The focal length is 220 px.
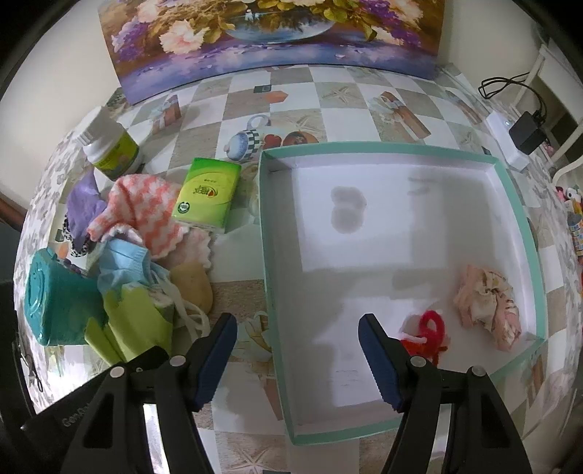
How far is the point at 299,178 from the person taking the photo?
0.655ft

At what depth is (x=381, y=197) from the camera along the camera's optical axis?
0.631 feet

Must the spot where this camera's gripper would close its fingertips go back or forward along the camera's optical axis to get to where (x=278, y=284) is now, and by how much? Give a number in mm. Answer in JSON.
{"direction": "forward", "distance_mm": 44}

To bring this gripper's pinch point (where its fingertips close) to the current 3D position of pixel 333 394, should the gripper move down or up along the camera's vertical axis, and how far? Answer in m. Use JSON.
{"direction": "down", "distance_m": 0.071}

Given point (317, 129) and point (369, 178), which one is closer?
point (369, 178)

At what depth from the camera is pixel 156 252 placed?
0.566 feet

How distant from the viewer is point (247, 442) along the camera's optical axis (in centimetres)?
14.0

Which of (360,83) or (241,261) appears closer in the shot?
(241,261)

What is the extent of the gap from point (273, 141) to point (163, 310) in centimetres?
19.6

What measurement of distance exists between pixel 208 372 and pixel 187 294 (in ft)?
0.328

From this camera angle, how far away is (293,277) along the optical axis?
176mm

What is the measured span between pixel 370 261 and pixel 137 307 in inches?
7.49

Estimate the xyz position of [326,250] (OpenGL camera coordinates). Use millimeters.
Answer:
(26, 5, -181)

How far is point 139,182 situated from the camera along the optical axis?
0.171 m

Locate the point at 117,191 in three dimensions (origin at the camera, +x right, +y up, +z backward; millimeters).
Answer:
(-172, 63, -159)

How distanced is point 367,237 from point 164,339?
0.185m

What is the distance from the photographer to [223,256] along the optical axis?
18.7 centimetres

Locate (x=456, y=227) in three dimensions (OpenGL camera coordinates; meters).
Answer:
(0.163, 0.030, -0.182)

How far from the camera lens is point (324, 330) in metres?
0.164

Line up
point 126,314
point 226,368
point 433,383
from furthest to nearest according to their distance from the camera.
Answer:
point 226,368 → point 126,314 → point 433,383

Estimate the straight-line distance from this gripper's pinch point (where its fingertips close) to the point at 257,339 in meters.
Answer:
0.057

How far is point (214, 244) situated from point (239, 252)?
2.5 cm

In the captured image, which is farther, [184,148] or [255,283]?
[184,148]

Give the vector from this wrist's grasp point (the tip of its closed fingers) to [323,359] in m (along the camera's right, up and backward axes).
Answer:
(0.021, -0.042, -0.029)

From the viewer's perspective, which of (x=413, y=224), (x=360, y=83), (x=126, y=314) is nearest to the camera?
(x=126, y=314)

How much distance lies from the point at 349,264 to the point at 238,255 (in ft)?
0.306

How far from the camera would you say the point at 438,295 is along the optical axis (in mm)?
166
